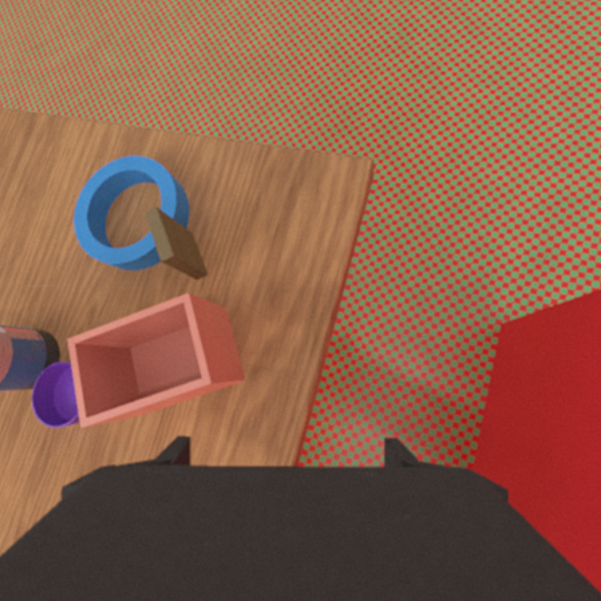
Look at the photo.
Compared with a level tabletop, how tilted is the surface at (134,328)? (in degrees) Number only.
89
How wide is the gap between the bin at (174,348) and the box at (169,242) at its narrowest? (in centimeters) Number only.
3.3
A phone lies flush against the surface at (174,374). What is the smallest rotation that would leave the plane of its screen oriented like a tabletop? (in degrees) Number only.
0
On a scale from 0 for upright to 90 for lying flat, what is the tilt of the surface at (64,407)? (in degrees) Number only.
89
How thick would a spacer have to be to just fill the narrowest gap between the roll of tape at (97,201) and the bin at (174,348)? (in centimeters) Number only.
6.3
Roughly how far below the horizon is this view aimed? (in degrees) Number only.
75
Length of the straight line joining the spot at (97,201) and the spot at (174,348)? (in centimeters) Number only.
16.3
